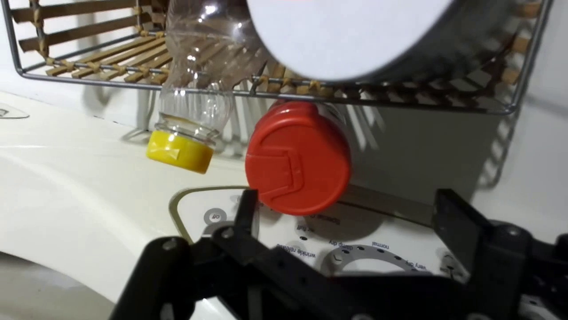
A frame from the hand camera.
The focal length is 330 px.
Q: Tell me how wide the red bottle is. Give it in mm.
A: 62
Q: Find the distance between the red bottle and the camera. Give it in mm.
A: 191
